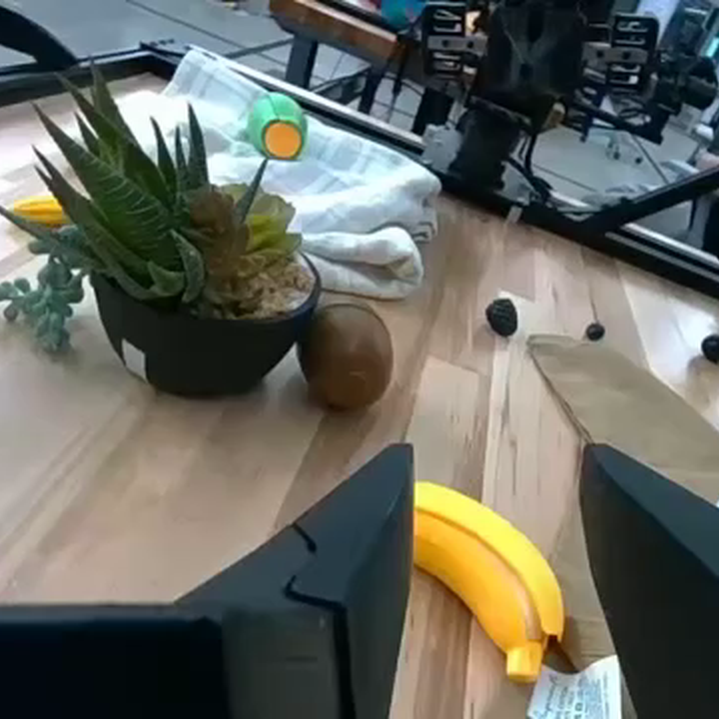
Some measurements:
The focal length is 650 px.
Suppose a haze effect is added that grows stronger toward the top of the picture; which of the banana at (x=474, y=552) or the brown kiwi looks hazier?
the brown kiwi
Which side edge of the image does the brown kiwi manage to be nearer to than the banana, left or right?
left
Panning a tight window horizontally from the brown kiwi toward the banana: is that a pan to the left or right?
right
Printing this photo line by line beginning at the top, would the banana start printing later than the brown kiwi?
yes
